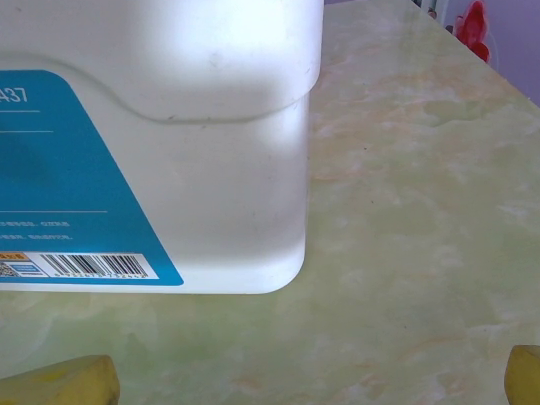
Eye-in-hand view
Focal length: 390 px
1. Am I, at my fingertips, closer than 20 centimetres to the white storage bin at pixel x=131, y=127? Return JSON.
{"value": true}
